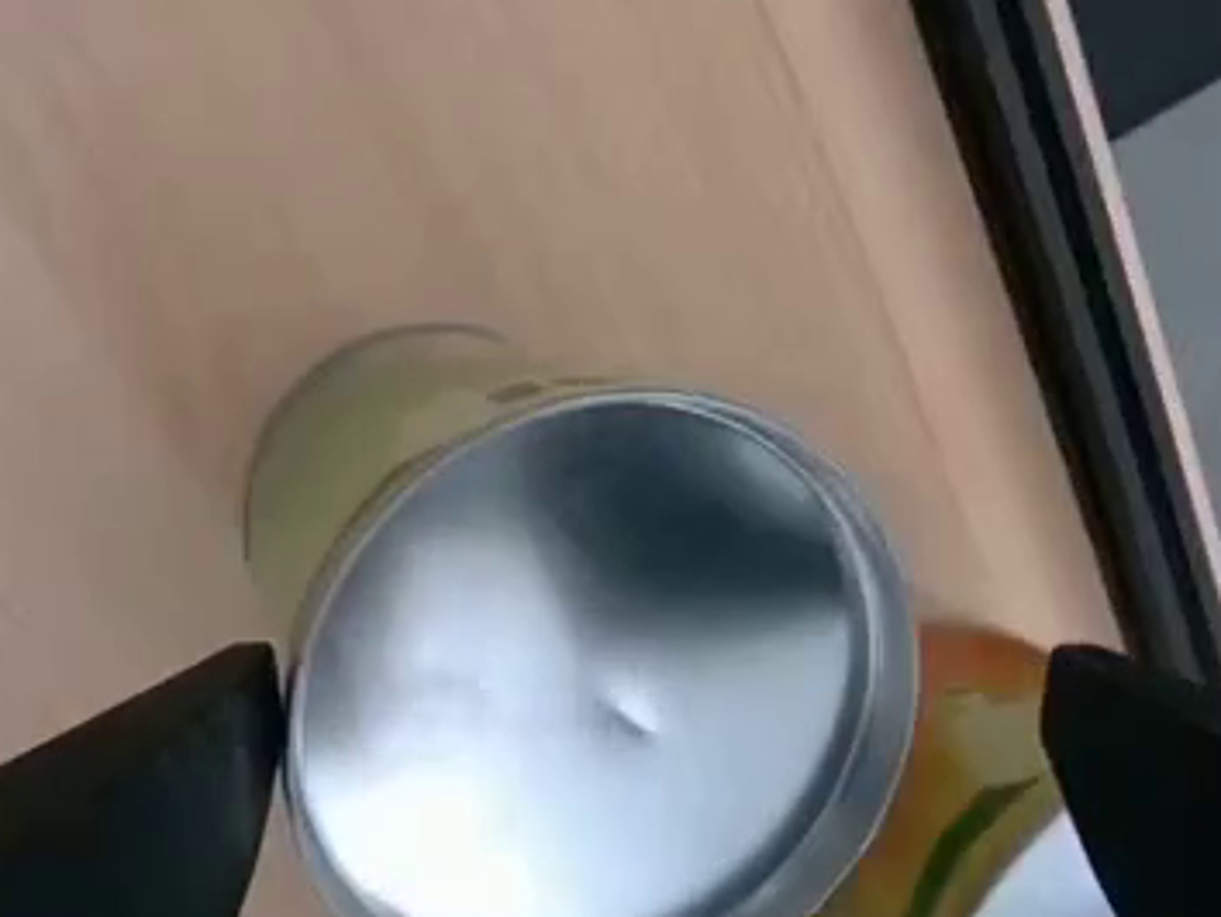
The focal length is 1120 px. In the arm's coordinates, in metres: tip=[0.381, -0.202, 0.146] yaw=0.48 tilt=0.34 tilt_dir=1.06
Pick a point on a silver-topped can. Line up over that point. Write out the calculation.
Silver-topped can: pixel (601, 694)
Spot straight below the gripper: (645, 652)
Gap right in the image ≈ -0.005 m
Gap up in the image ≈ -0.004 m
Image right, in the arm's axes = (cos(yaw), sin(yaw)) = (cos(0.48), sin(0.48)) = (0.887, 0.462)
Image up, in the arm's axes = (-sin(yaw), cos(yaw)) = (-0.462, 0.887)
Move = gap right × image right + gap up × image up = -0.005 × (0.887, 0.462) + (-0.004) × (-0.462, 0.887) = (-0.003, -0.006) m
New position = tip + move = (0.381, -0.202) + (-0.003, -0.006) = (0.378, -0.208) m
Distance to move = √((-0.003)² + (-0.006)²) = 0.007 m
Lined up already (within 0.02 m)? 0.007 < 0.02, so yes
